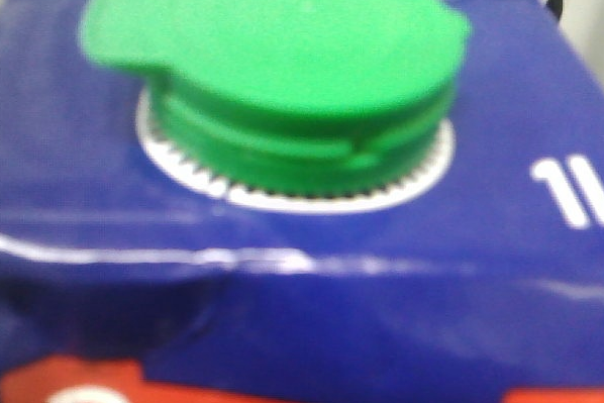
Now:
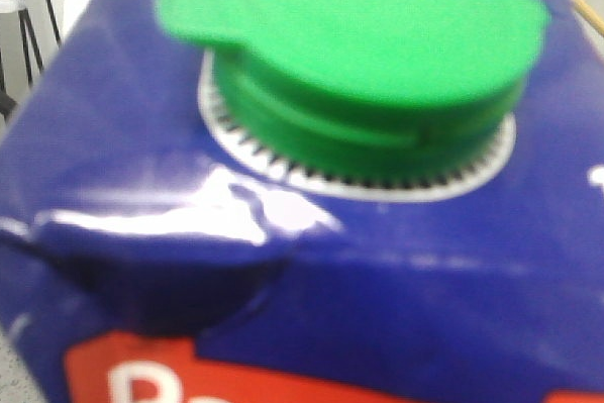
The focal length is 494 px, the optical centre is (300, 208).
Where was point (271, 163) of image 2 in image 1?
moved
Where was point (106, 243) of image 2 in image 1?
moved
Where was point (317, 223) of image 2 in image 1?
moved
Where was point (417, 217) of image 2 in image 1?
moved
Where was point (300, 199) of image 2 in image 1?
moved
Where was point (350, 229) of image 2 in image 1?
moved
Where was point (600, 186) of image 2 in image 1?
moved
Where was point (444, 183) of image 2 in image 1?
moved
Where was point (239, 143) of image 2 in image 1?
moved
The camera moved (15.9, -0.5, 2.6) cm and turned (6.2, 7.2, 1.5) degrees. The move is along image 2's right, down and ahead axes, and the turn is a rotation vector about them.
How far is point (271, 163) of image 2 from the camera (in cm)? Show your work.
Same point in image 1: it moved, so can't triangulate
Depth by eye ≈ 7.5 cm
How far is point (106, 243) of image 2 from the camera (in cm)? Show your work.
Same point in image 1: it moved, so can't triangulate
Depth by eye ≈ 6.7 cm
